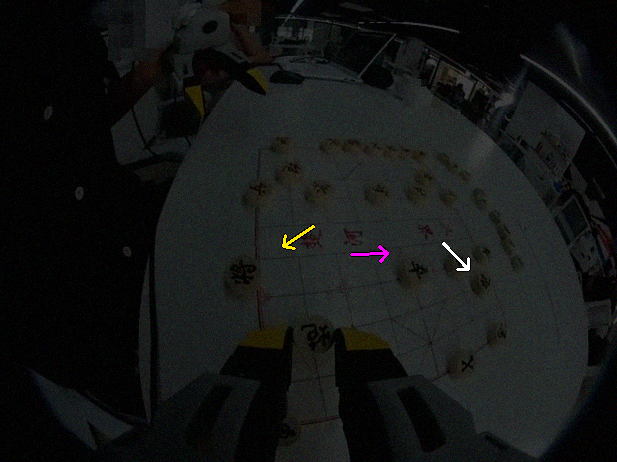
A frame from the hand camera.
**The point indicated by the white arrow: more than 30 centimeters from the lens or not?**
no

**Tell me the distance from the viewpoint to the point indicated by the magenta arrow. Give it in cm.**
around 16.9 centimeters

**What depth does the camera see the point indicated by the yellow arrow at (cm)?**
around 16.0 centimeters

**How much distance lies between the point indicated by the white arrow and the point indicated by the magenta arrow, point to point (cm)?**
around 10.4 centimeters

